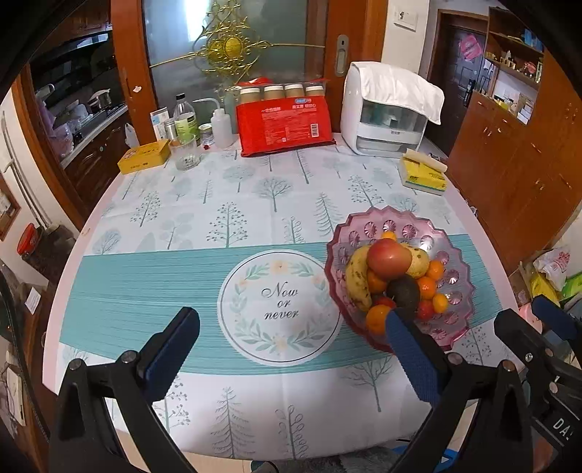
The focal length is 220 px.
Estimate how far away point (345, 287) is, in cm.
32.0
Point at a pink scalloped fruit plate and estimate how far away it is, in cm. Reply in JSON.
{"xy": [385, 222], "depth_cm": 39.1}
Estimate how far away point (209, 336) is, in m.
0.309
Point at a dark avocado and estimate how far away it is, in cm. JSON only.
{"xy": [404, 291], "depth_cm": 30.2}
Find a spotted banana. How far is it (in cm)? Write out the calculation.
Position in the image: (357, 279)
Edge pixels: (344, 278), (367, 278)
Apparent span = 367 - 344 = 23 px
True span ≈ 3.4 cm
Depth = focal length × true span / apparent span = 220 × 3.4 / 23 = 32.5 cm
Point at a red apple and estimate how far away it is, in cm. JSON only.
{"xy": [388, 257], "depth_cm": 29.2}
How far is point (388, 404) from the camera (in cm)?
24.5
